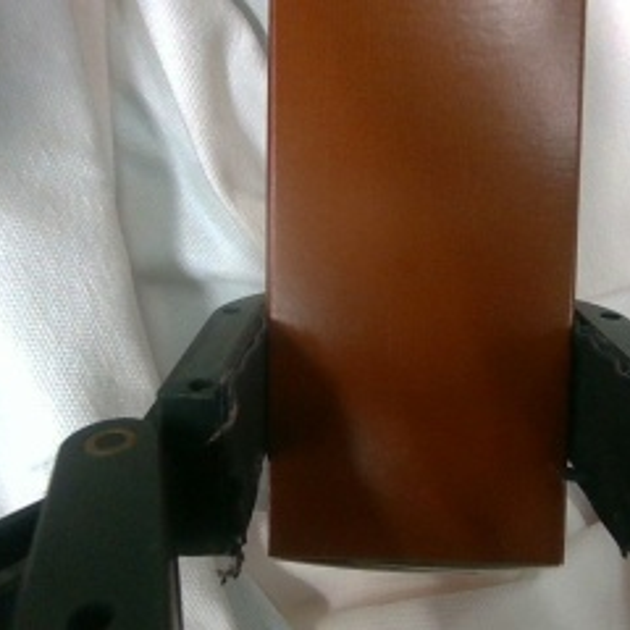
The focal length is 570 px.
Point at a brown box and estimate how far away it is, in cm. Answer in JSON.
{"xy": [423, 122], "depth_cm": 9.0}
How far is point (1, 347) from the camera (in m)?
0.11
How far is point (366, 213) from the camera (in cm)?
9.1
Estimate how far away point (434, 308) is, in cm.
9.1
